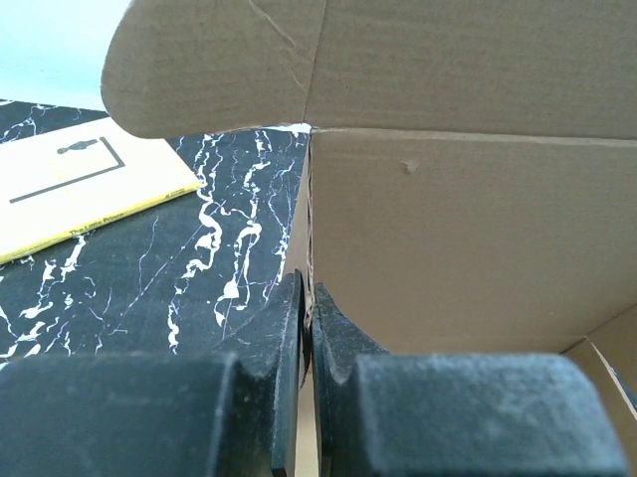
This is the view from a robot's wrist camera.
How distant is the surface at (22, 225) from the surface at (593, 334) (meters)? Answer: 0.466
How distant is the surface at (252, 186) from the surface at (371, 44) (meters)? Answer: 0.354
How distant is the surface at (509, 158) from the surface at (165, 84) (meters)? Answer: 0.110
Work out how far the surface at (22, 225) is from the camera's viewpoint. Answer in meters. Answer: 0.347
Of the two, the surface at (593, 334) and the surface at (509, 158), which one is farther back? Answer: surface at (593, 334)
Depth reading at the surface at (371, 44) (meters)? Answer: 0.099
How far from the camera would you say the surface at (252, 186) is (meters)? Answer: 0.442
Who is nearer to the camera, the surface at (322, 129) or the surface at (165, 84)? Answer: surface at (165, 84)
